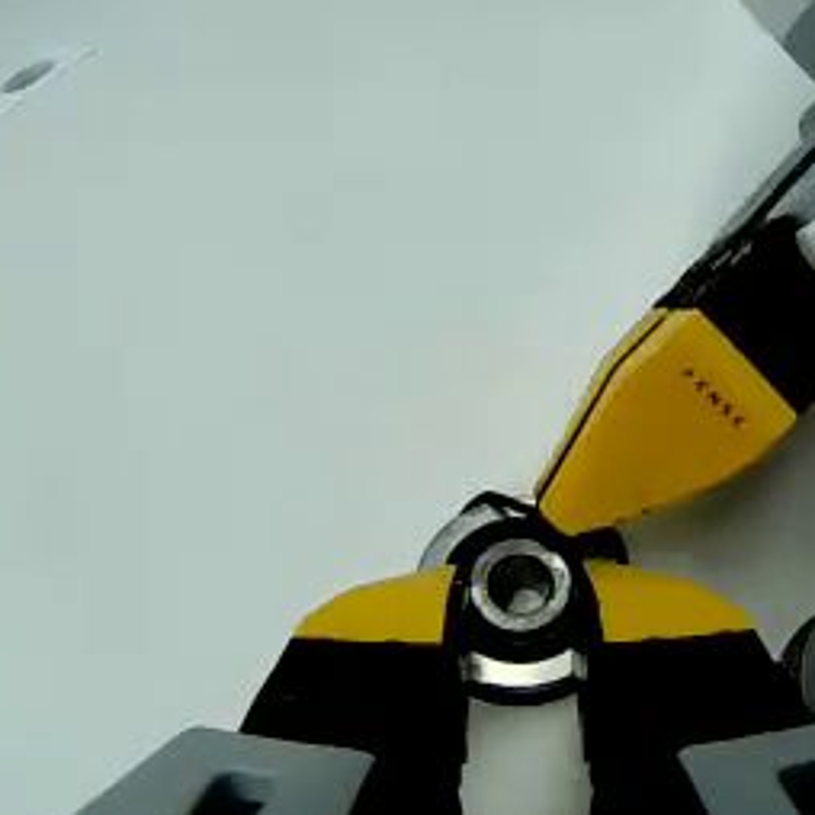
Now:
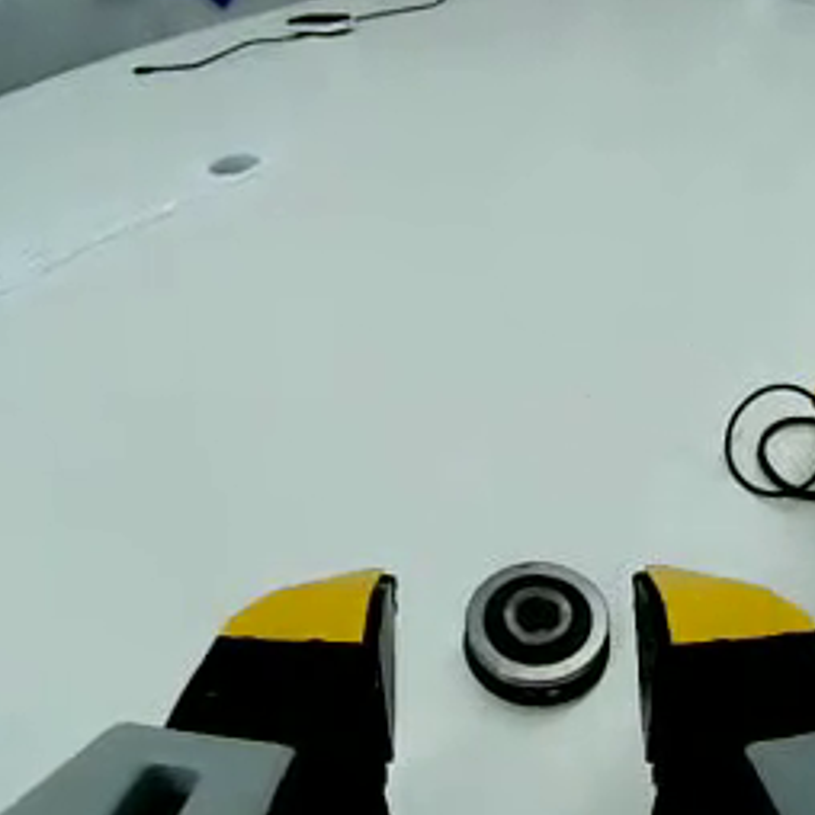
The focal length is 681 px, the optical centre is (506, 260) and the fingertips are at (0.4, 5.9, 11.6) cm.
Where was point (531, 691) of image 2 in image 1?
[516, 691]
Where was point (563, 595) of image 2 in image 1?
[541, 573]
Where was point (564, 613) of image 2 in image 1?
[546, 594]
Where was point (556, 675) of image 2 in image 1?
[544, 670]
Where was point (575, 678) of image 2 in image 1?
[561, 673]
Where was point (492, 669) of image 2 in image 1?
[478, 670]
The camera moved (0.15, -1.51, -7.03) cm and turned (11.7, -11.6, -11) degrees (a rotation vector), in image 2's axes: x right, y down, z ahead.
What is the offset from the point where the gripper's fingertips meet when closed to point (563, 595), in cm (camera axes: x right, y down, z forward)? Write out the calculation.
Match in image 1: (541, 573)
Lens distortion: too large to triangulate
Depth by eye ~ 18.3 cm
Right of the camera ~ 1.7 cm
Down from the camera ~ 9.9 cm
Offset = (right, down, depth) - fingertips = (1.7, 9.9, 18.3) - (0.4, 5.9, 11.6) = (1.3, 4.0, 6.7) cm
Between the fingers? no
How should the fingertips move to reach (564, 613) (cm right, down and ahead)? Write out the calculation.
Match in image 1: (546, 594)
Lens distortion: too large to triangulate
Depth by eye ~ 17.6 cm
Right of the camera ~ 1.7 cm
Down from the camera ~ 10.1 cm
Offset = (right, down, depth) - fingertips = (1.7, 10.1, 17.6) - (0.4, 5.9, 11.6) = (1.3, 4.2, 6.0) cm
Between the fingers? no
